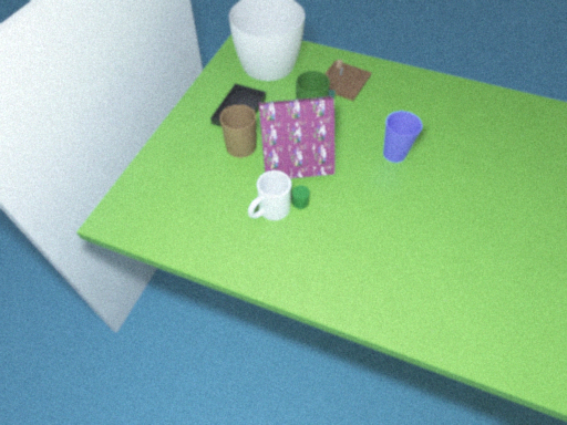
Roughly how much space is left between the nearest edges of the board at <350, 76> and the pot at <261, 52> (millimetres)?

82

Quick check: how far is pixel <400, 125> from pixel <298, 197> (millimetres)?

300

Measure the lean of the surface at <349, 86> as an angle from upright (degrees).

90

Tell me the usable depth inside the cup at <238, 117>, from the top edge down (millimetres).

90

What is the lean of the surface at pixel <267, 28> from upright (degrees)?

11

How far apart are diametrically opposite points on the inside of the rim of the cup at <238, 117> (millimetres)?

74

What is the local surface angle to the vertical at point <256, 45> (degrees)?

3

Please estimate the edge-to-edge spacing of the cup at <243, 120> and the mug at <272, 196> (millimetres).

122

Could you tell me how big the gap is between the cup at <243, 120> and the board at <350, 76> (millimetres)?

244

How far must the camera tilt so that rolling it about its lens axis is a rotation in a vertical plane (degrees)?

55

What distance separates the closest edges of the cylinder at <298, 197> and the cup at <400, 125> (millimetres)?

213

